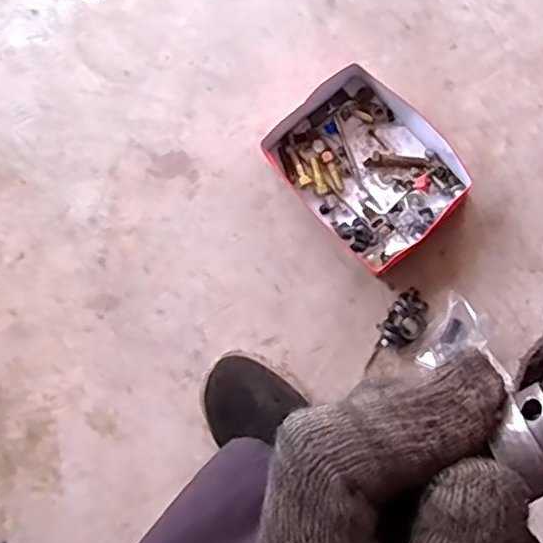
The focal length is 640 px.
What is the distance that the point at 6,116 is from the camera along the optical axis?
2.744ft

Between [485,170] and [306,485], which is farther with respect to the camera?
[485,170]

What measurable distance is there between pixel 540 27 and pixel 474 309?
36.4 centimetres

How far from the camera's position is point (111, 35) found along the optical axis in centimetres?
82.2

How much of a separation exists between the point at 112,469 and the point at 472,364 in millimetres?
665

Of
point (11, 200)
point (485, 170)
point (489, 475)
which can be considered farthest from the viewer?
point (11, 200)

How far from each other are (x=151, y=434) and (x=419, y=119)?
46.0cm

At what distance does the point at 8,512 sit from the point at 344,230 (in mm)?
475

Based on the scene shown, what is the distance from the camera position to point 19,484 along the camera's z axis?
79.2cm

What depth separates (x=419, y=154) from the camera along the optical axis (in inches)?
28.75

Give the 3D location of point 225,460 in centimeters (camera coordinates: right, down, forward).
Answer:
(-3.3, 15.4, 58.6)

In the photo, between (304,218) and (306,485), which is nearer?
(306,485)

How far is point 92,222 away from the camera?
2.640ft

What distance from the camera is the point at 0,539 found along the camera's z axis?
2.598 feet

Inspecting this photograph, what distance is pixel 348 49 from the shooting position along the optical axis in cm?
75.8

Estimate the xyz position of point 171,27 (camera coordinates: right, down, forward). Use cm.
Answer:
(-12.6, -31.5, 80.4)

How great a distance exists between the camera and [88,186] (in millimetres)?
811

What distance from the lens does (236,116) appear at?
778mm

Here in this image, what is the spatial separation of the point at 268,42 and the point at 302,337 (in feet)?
1.190

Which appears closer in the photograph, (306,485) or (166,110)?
(306,485)

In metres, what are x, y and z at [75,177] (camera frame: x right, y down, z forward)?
(-0.234, -0.121, 0.814)

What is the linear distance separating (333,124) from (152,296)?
292mm

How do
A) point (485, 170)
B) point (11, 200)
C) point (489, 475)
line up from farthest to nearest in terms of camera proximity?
point (11, 200) > point (485, 170) > point (489, 475)
